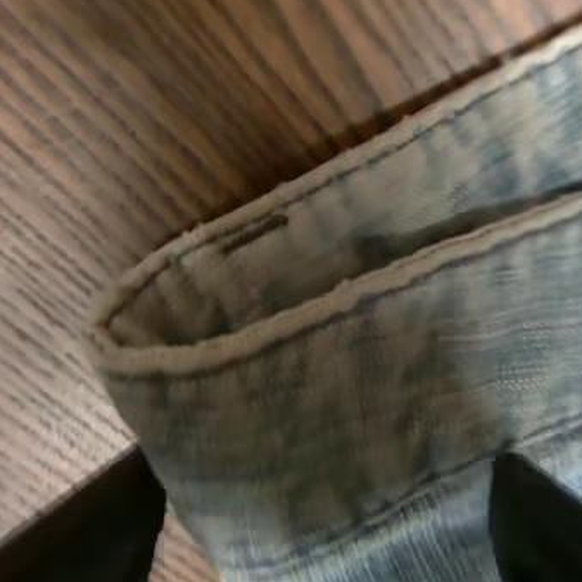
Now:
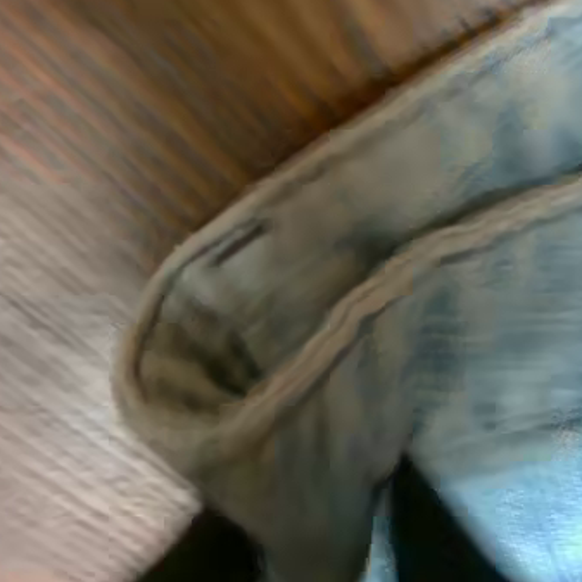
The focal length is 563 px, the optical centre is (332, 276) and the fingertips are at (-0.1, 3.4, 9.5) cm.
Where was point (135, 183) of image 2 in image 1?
[152, 194]
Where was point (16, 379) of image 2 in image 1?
[32, 372]
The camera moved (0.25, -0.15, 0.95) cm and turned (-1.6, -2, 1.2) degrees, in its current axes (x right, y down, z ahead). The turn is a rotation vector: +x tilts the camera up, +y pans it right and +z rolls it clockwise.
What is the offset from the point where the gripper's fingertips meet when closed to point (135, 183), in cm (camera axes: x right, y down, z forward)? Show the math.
In image 1: (152, 194)
Lens distortion: small
Without the rotation = (152, 194) rotated by (1.6, 2, -1.2) degrees = (171, 182)
Disparity in x = 171 − 135 = 36 px
Pixels from centre = 171 − 332 = -161 px
Depth = (focal length × move right − pixels from centre × move ahead) / disparity = (563 × 0.25 − (-161) × 0.95) / 36 = (140.75 − (-152.95)) / 36 = 293.7 / 36 = 8.2 cm
Right of the camera = (x − centre x) × depth / focal length = (135 − 332) × 8.2 / 563 = -2.9 cm
Down from the camera = (y − centre y) × depth / focal length = (183 − 276) × 8.2 / 563 = -1.4 cm
Offset = (right, down, depth) − fingertips = (-2.9, -1.4, 8.2) − (-0.1, 3.4, 9.5) = (-2.8, -4.8, -1.3) cm
Between the fingers? no
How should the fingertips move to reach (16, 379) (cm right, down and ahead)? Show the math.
In image 1: (32, 372)
Lens distortion: small
Without the rotation = (32, 372) rotated by (1.6, 2, -1.2) degrees = (60, 360)
Disparity in x = 60 − 16 = 44 px
Pixels from centre = 60 − 332 = -272 px
Depth = (focal length × move right − pixels from centre × move ahead) / disparity = (563 × 0.25 − (-272) × 0.95) / 44 = (140.75 − (-258.4)) / 44 = 399.15 / 44 = 9.1 cm
Right of the camera = (x − centre x) × depth / focal length = (16 − 332) × 9.1 / 563 = -5.1 cm
Down from the camera = (y − centre y) × depth / focal length = (379 − 276) × 9.1 / 563 = 1.7 cm
Offset = (right, down, depth) − fingertips = (-5.1, 1.7, 9.1) − (-0.1, 3.4, 9.5) = (-5.0, -1.7, -0.4) cm
Between the fingers? no
